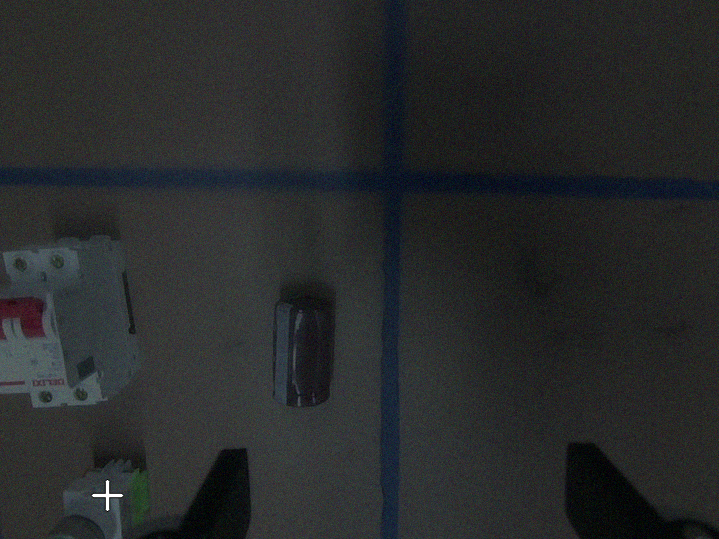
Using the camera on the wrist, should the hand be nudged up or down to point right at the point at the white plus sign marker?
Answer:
Down.
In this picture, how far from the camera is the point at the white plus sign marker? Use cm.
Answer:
27.0 centimetres.
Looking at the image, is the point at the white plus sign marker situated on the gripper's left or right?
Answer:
Left.
